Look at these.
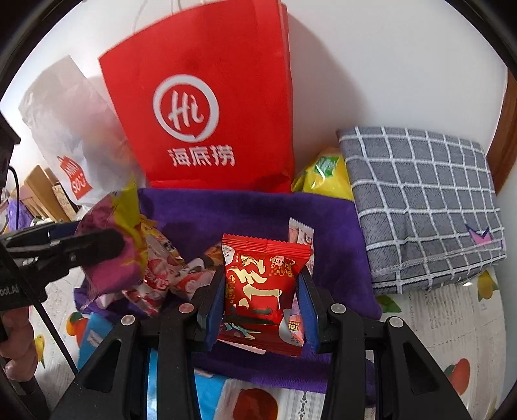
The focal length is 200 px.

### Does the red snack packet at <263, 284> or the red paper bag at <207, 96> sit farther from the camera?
red paper bag

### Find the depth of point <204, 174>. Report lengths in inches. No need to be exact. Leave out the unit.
10

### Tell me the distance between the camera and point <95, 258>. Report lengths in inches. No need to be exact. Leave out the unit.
3

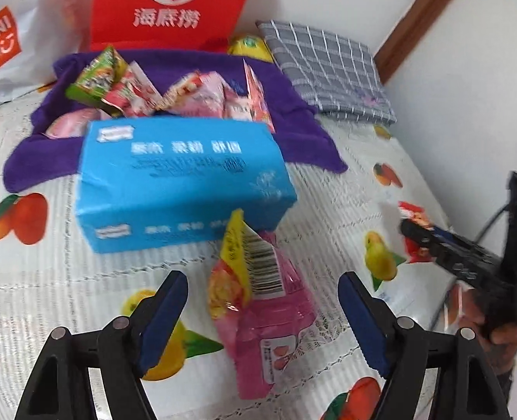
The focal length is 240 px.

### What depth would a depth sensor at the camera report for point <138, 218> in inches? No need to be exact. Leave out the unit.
5

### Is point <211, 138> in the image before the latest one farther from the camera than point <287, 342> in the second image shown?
Yes.

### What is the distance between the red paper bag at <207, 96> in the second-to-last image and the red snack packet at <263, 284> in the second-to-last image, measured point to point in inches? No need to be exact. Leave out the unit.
7

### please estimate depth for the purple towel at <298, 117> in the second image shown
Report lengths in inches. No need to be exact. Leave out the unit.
12

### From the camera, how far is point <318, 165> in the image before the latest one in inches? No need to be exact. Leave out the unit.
10

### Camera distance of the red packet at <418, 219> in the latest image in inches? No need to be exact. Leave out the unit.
9

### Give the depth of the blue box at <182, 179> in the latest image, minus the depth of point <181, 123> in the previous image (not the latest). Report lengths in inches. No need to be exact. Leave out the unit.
-2

